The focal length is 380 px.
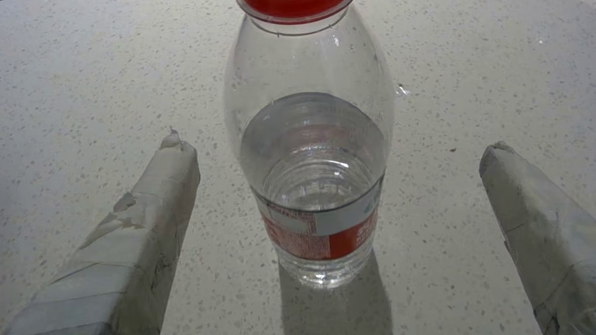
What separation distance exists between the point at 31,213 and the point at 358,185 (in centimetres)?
27.0

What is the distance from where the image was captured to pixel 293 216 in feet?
0.491

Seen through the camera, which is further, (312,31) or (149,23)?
(149,23)

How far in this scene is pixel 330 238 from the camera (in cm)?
16.5

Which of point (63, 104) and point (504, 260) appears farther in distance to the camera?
point (63, 104)

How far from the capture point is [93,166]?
0.310 meters

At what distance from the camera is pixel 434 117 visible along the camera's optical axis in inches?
12.20

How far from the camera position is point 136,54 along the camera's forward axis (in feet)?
1.255

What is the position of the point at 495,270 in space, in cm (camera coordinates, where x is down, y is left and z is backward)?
(6.7, -12.9, -23.8)

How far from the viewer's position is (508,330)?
0.218 metres

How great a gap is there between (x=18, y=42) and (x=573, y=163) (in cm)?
53.3

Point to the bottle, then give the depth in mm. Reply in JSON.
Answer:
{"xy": [314, 215], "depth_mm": 146}

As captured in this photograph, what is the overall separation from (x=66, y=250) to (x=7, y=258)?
42mm

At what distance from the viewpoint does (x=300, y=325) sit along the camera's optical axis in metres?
0.230

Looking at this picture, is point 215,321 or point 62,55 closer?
point 215,321

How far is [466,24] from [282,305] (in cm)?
31.8

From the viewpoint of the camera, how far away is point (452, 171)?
0.280m

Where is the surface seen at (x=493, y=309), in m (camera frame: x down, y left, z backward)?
(0.088, -0.121, -0.225)
